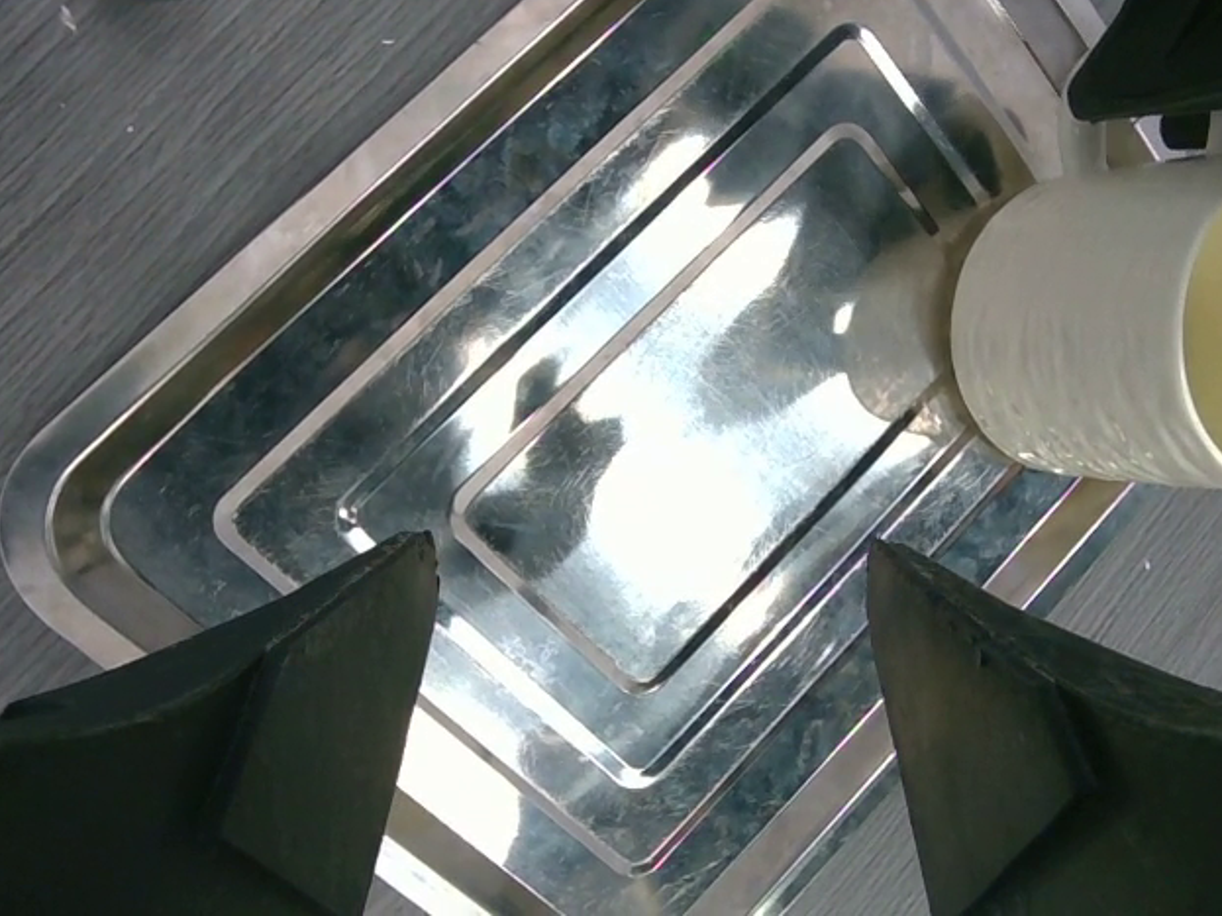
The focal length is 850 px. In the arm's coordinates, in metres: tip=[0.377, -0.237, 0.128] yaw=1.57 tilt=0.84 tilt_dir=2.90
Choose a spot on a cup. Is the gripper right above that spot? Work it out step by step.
Cup: pixel (1162, 381)
Going straight down, the gripper lands at: (559, 489)
Offset right in the picture ≈ 0.135 m
Offset up in the picture ≈ 0.032 m
Picture right, in the arm's axes = (cos(yaw), sin(yaw)) = (cos(1.57), sin(1.57)) = (0.001, 1.000)
Picture up, in the arm's axes = (-sin(yaw), cos(yaw)) = (-1.000, 0.001)
Move = offset right * picture right + offset up * picture up = 0.135 * (0.001, 1.000) + 0.032 * (-1.000, 0.001) = (-0.032, 0.135) m
New position = tip + move = (0.377, -0.237) + (-0.032, 0.135) = (0.345, -0.102) m
Distance to move = sqrt((-0.032)^2 + 0.135^2) = 0.139 m
Lined up (within 0.02 m)? 0.139 >= 0.02, so no
